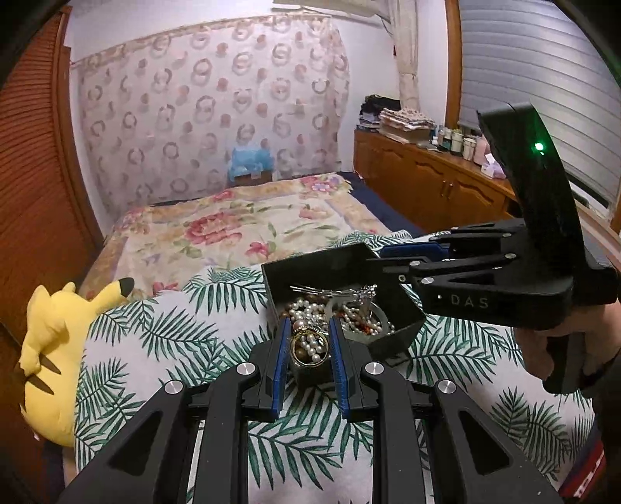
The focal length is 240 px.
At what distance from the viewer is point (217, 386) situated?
7.0 centimetres

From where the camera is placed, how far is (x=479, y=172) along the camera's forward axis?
40.93 inches

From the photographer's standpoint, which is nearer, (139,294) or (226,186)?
(139,294)

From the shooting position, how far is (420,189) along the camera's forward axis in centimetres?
146.2

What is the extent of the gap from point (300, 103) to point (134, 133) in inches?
54.62

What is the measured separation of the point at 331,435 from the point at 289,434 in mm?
37

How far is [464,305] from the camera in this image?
96 mm

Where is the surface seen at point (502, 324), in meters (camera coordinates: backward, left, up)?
(-0.084, -0.091, -0.029)

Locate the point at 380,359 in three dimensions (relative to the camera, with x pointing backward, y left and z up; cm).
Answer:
(-22.2, -7.1, -9.8)

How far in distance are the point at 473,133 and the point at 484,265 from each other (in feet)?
6.421

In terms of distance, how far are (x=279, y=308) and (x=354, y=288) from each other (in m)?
0.100

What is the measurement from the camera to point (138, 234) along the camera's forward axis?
0.928 metres

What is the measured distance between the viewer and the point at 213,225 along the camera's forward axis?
1.012 meters

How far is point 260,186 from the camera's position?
1.310 meters

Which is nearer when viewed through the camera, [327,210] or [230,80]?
[327,210]

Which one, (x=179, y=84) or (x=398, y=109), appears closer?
(x=179, y=84)

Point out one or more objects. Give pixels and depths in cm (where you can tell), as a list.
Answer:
- black open box [310,267]: 27.7 cm
- wooden dresser [434,186]: 133.4 cm
- palm-leaf cloth [163,337]: 24.0 cm
- floral bed [232,229]: 98.0 cm
- pearl [306,347]: 22.0 cm
- yellow plush toy [54,344]

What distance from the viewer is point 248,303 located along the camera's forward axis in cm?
28.7
